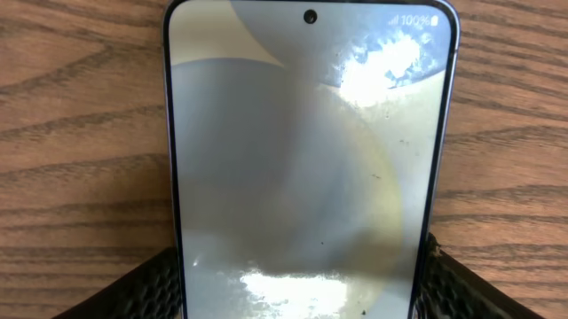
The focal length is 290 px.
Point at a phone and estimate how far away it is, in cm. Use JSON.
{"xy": [308, 82], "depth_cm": 7.4}
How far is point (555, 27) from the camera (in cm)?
7.8
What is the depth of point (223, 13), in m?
0.070
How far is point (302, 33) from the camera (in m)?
0.071
